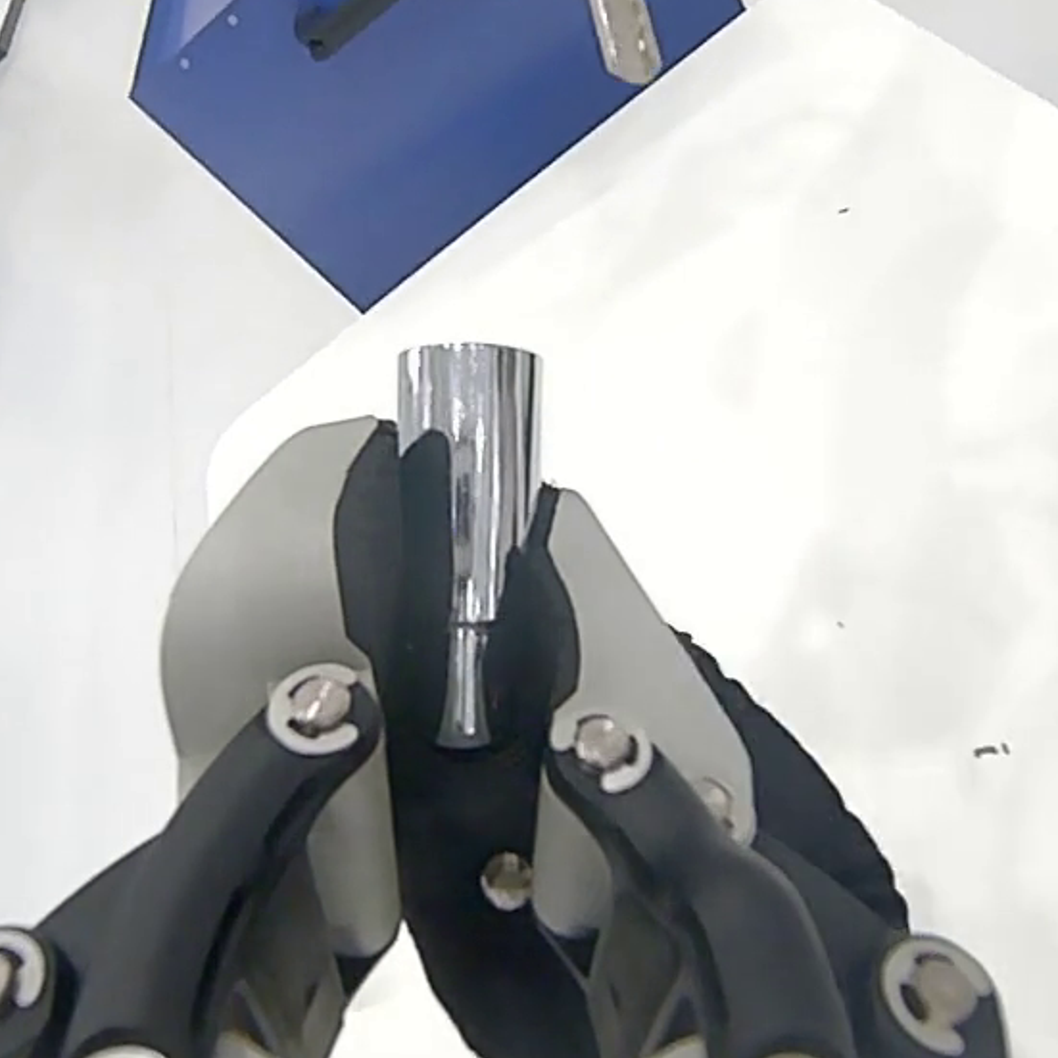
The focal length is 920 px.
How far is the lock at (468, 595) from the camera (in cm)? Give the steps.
True size ~ 4.9 cm
Edge pixels: (468, 342), (468, 745)
Size in the image = 745 - 342 = 403 px
Depth = focal length * true size / size in the image = 920 * 4.9 / 403 = 11.2 cm
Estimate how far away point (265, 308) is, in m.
2.155
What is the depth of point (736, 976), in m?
0.068
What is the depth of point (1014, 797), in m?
0.327
